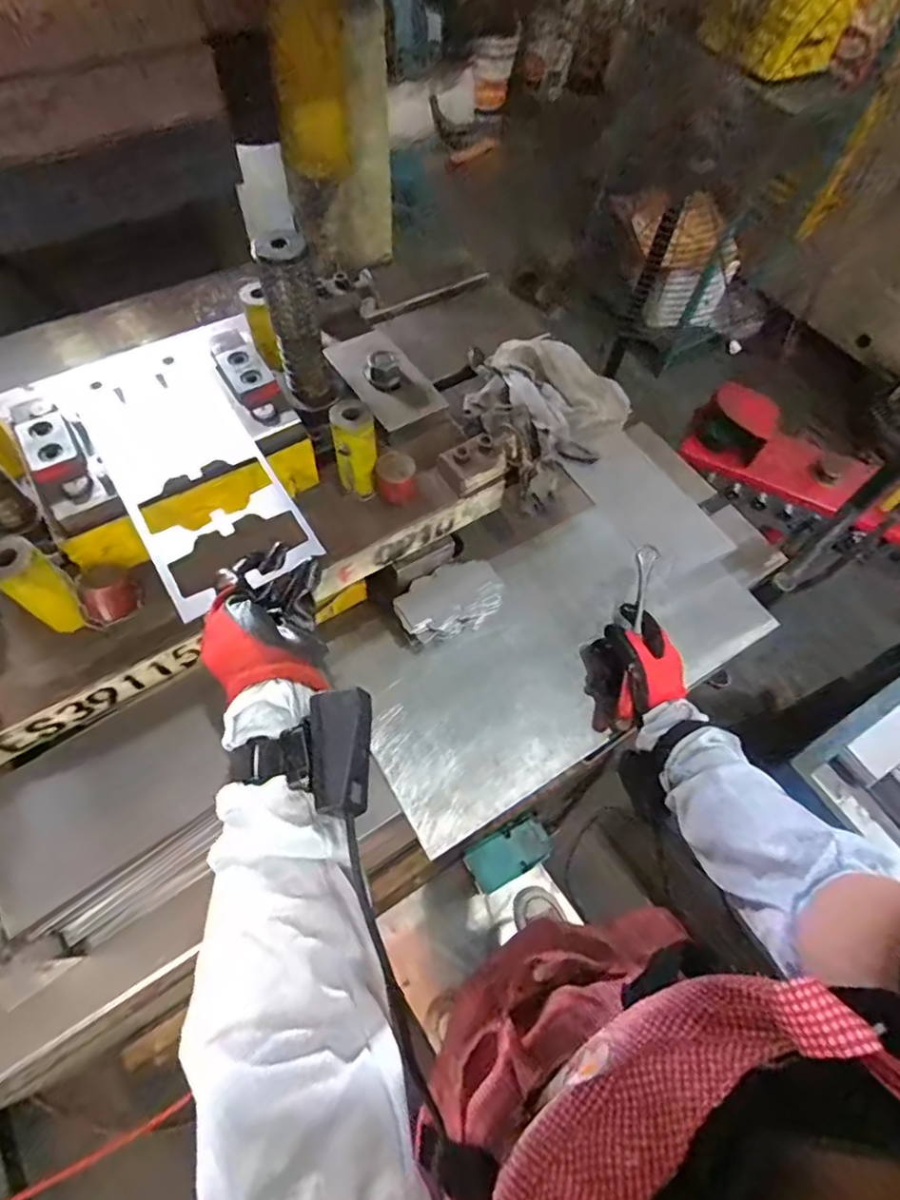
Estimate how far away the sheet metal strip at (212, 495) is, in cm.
51.0
